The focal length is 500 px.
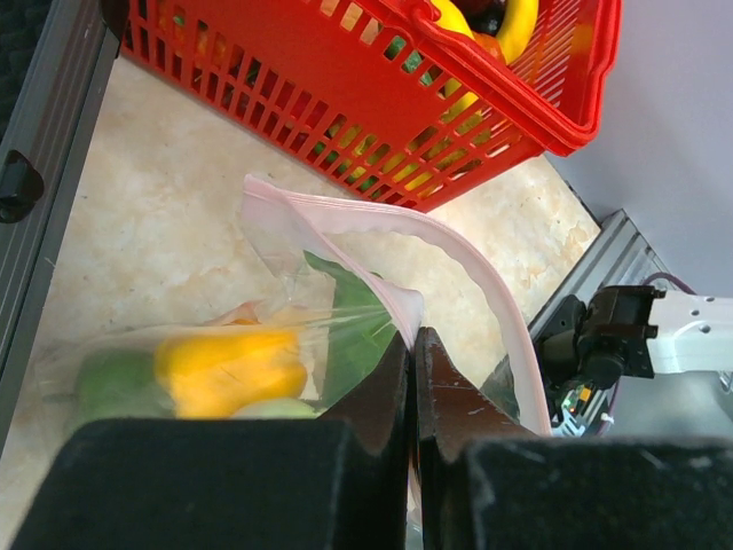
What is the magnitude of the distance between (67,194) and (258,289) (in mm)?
210

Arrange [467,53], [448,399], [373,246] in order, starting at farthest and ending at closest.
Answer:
[373,246]
[467,53]
[448,399]

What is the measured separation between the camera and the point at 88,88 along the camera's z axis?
0.272 m

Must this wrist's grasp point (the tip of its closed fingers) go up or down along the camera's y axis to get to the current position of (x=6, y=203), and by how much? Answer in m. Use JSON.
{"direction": "up", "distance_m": 0.050}

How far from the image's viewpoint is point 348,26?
340 millimetres

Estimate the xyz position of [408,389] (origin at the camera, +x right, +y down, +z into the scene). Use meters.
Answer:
(0.009, 0.024, 0.105)

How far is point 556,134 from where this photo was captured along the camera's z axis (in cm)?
32.7

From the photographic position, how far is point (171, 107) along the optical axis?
18.69 inches

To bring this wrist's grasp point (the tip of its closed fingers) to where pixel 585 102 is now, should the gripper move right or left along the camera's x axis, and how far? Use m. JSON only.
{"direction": "right", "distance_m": 0.150}

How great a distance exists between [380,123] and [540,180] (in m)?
0.357

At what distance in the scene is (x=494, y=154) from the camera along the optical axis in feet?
1.368

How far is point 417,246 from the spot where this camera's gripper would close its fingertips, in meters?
0.399

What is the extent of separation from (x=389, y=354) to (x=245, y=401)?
183 mm

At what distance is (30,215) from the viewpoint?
23.4cm

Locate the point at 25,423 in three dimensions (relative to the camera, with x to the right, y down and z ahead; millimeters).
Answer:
(-227, 100, 354)

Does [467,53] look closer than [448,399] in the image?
No

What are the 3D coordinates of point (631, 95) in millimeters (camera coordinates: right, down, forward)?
(357, -242, 630)

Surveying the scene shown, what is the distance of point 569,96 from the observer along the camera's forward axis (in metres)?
0.377

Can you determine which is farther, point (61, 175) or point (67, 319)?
point (67, 319)

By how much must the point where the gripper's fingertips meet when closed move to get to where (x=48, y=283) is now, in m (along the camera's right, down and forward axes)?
(-0.161, -0.015, 0.093)

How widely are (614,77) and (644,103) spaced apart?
0.175 feet

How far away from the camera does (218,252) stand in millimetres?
448

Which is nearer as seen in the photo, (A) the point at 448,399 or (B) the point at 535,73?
(A) the point at 448,399

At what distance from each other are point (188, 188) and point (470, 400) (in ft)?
1.369

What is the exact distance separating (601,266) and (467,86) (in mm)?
450

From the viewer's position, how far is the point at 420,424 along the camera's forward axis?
80mm

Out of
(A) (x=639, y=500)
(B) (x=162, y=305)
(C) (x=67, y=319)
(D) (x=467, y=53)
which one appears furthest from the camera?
(B) (x=162, y=305)
